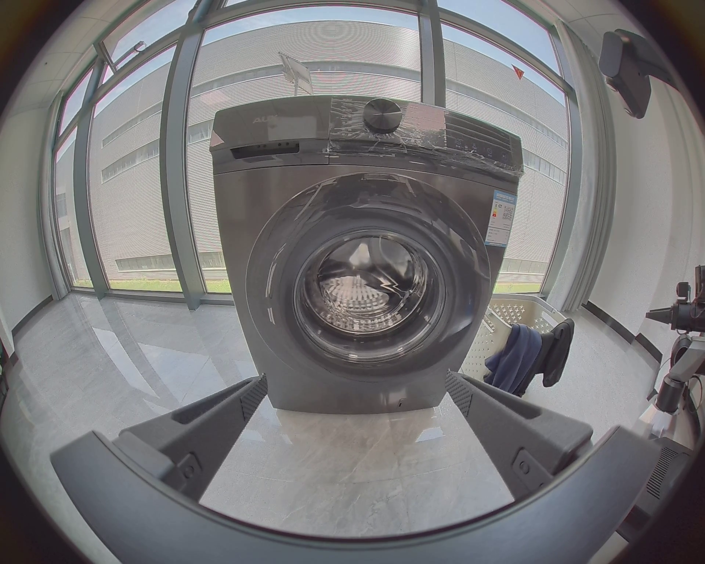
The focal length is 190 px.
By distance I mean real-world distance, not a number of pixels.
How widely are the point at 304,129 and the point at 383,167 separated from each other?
0.135 meters

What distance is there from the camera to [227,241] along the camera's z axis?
1.043 feet

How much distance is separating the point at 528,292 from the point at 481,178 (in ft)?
5.939

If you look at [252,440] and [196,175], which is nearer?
[252,440]

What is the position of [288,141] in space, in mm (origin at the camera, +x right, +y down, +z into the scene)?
(-97, -215, 243)

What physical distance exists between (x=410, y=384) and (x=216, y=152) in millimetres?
695

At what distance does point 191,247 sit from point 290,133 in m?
1.225

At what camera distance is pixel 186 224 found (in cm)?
94.1

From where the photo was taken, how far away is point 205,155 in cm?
81.6

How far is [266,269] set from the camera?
311mm

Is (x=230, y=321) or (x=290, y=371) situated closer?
(x=290, y=371)

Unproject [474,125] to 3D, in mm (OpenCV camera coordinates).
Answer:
(212, -272, 235)

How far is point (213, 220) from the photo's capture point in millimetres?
989

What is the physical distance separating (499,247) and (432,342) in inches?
9.80

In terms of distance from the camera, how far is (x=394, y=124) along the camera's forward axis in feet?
0.752

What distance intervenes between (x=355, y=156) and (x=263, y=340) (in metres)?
0.424

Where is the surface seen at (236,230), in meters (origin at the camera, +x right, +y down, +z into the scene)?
(-0.211, -0.094, 0.309)

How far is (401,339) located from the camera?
44.3 centimetres

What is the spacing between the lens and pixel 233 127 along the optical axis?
22.7cm

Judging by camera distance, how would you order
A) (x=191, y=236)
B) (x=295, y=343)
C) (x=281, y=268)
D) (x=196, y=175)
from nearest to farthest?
(x=281, y=268) → (x=295, y=343) → (x=196, y=175) → (x=191, y=236)

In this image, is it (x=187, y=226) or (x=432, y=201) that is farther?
(x=187, y=226)

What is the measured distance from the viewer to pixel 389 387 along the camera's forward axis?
0.498 metres

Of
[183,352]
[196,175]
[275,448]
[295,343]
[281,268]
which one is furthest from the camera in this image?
[196,175]
